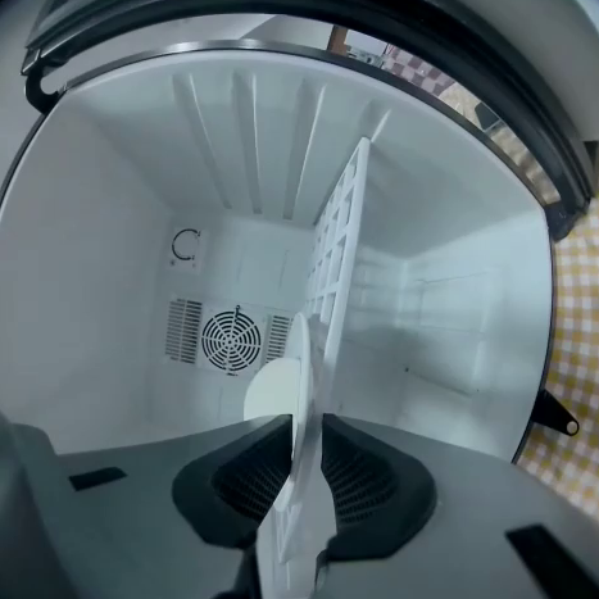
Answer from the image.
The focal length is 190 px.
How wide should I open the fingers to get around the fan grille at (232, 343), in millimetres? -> 82 mm.
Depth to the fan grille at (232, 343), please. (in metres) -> 0.249 m.
